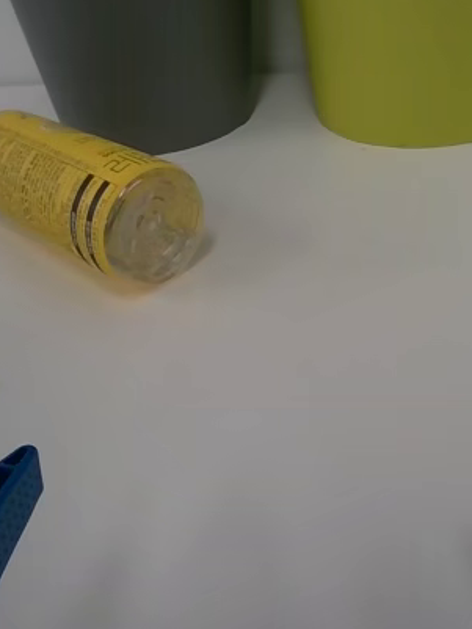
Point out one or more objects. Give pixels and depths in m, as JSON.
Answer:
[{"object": "bottle", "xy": [79, 195], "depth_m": 0.290}]

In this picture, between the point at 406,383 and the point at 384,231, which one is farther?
the point at 384,231

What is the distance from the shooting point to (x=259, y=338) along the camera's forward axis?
0.278 metres

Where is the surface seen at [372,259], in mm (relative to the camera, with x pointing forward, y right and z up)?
(313, 70, 28)

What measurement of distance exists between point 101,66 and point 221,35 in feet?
0.281

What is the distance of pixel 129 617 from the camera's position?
0.189 meters

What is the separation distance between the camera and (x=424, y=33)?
35.3cm

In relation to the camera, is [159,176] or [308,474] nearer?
[308,474]

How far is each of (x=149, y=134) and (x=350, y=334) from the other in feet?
0.806

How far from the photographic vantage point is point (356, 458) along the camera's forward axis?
0.221 metres

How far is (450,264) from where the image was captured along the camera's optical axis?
30.1 cm

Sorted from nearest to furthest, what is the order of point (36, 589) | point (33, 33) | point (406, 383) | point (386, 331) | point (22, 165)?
1. point (36, 589)
2. point (406, 383)
3. point (386, 331)
4. point (22, 165)
5. point (33, 33)

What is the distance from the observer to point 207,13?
0.400 meters

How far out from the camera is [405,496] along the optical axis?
8.12 inches

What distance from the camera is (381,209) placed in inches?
13.79

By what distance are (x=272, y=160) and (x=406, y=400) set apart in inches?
9.15

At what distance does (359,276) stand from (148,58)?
218mm

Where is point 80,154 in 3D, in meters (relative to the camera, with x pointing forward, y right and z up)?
(0.304, -0.077, 0.079)
